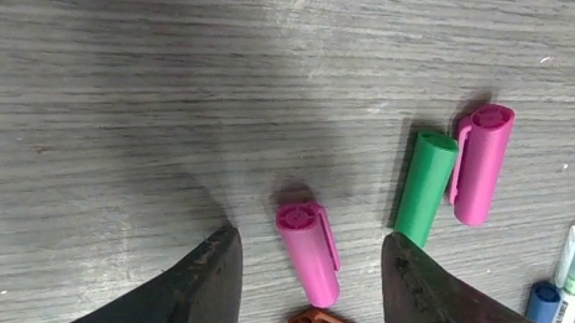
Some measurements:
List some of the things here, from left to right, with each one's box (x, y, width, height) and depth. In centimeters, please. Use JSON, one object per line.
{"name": "pink marker cap", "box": [276, 202, 64, 106], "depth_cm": 14.1}
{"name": "green marker cap", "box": [394, 131, 65, 117], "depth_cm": 14.5}
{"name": "pink marker cap", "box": [449, 104, 67, 121], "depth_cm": 14.8}

